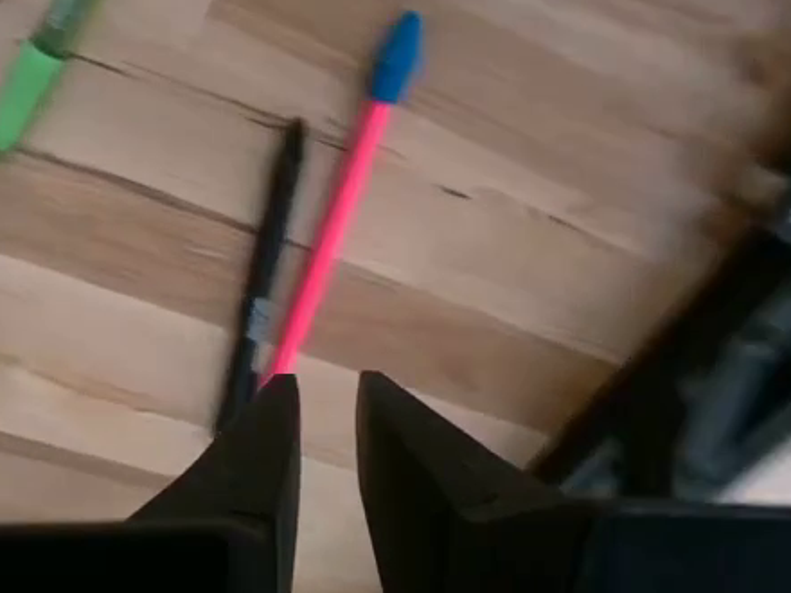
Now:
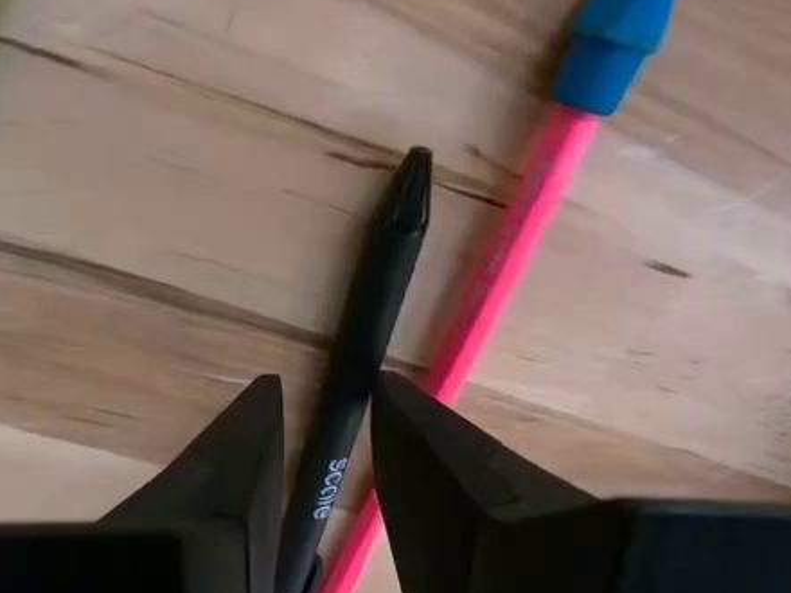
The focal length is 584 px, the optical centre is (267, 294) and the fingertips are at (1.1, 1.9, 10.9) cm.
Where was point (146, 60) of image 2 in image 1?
[153, 68]
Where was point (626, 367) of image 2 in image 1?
[440, 256]
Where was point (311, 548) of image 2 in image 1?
[249, 366]
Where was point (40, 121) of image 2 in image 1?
[96, 99]
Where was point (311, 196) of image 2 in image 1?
[241, 143]
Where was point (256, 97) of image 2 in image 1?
[209, 88]
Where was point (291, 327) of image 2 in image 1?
[233, 220]
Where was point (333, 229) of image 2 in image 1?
[253, 163]
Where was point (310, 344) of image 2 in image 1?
[244, 230]
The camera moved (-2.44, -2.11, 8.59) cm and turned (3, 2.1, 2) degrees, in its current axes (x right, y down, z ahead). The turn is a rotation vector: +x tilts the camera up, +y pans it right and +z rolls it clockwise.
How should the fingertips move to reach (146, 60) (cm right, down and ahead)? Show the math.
Same point in image 1: (153, 68)
Lens distortion: small
With the camera's turn undone = (153, 68) rotated by (-3, -2.1, -2) degrees = (126, 105)
Parallax in y = 105 - 60 = 45 px
Pixels from centre = 105 - 294 = -189 px
Depth = (focal length × move down - pixels from centre × move ahead) / parallax = (584 × (-2.11) - (-189) × 8.59) / 45 = (-1232.24 - (-1623.51)) / 45 = 391.27 / 45 = 8.7 cm
Right of the camera = (x - centre x) × depth / focal length = (146 - 267) × 8.7 / 584 = -1.8 cm
Down from the camera = (y - centre y) × depth / focal length = (60 - 294) × 8.7 / 584 = -3.5 cm
Offset = (right, down, depth) - fingertips = (-1.8, -3.5, 8.7) - (1.1, 1.9, 10.9) = (-2.9, -5.4, -2.2) cm
If I closed now, would that point be between the fingertips? no
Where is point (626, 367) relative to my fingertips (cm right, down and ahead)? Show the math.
Same point in image 1: (440, 256)
Lens distortion: small
With the camera's turn undone = (440, 256) rotated by (-3, -2.1, -2) degrees = (416, 281)
Parallax in x = 416 - 626 = -210 px
Pixels from centre = 416 - 267 = 149 px
Depth = (focal length × move right - pixels from centre × move ahead) / parallax = (584 × (-2.44) - 149 × 8.59) / (-210) = (-1424.96 - 1279.91) / (-210) = -2704.87 / (-210) = 12.9 cm
Right of the camera = (x - centre x) × depth / focal length = (626 - 267) × 12.9 / 584 = 7.9 cm
Down from the camera = (y - centre y) × depth / focal length = (367 - 294) × 12.9 / 584 = 1.6 cm
Offset = (right, down, depth) - fingertips = (7.9, 1.6, 12.9) - (1.1, 1.9, 10.9) = (6.8, -0.3, 2.0) cm
If I closed now, would that point be between the fingertips? no
